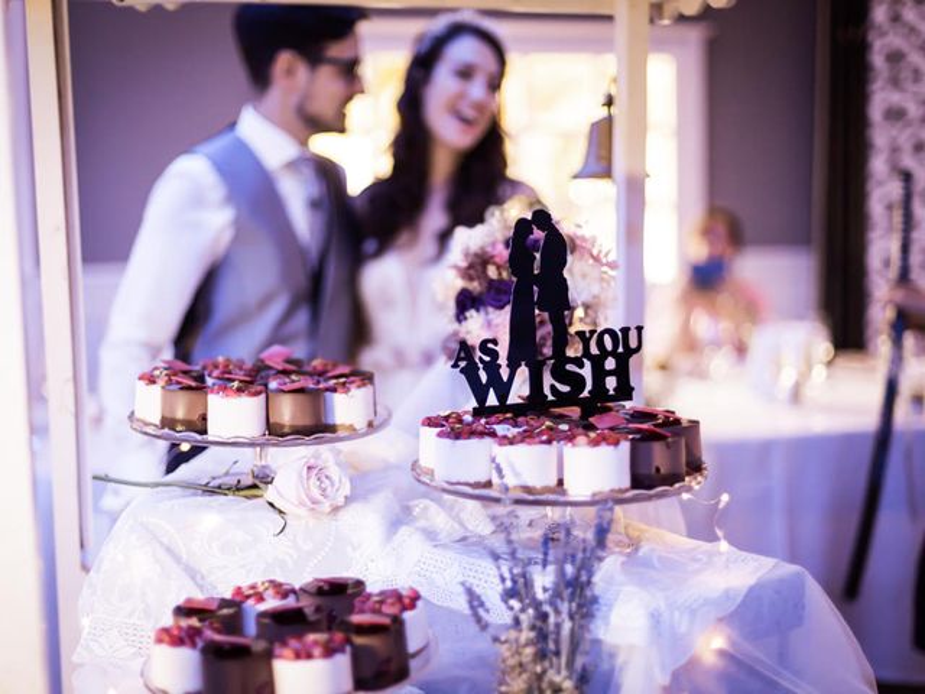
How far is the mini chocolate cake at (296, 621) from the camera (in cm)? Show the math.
Opposite edges: (255, 631), (325, 612)
Real span ≈ 11.8 cm
Apparent span = √((325 - 255)² + (631 - 612)²) = 73 px
Focal length ≈ 1160 px
Depth = focal length · real span / apparent span = 1160 · 11.8 / 73 = 187.5 cm
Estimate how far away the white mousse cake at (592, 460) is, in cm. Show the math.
Opposite edges: (562, 464), (630, 464)
Real span ≈ 12.7 cm
Apparent span = 630 - 562 = 68 px
Depth = focal length · real span / apparent span = 1160 · 12.7 / 68 = 216.6 cm
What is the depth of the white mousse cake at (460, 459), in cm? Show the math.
Opposite edges: (464, 423), (464, 484)
Real span ≈ 11.7 cm
Apparent span = 484 - 423 = 61 px
Depth = focal length · real span / apparent span = 1160 · 11.7 / 61 = 222.5 cm
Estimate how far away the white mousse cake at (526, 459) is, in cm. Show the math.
Opposite edges: (492, 459), (559, 459)
Real span ≈ 12.5 cm
Apparent span = 559 - 492 = 67 px
Depth = focal length · real span / apparent span = 1160 · 12.5 / 67 = 216.4 cm
